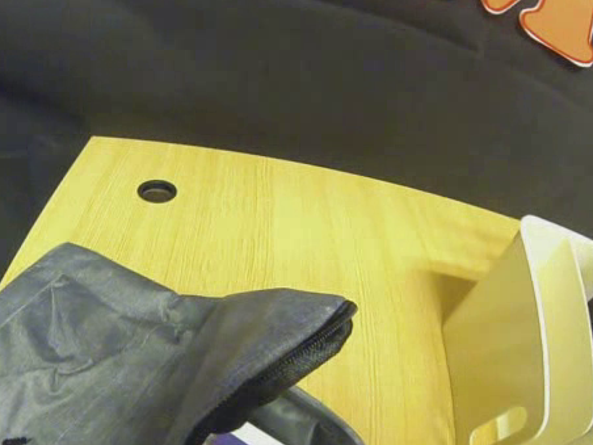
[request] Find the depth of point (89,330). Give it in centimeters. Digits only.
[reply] 34.5
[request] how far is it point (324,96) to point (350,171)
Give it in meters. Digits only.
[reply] 0.176
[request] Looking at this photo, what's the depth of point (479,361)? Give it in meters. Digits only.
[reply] 0.430
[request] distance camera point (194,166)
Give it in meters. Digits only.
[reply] 0.670
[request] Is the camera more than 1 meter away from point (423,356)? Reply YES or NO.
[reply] NO
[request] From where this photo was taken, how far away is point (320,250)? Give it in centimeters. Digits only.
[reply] 58.4
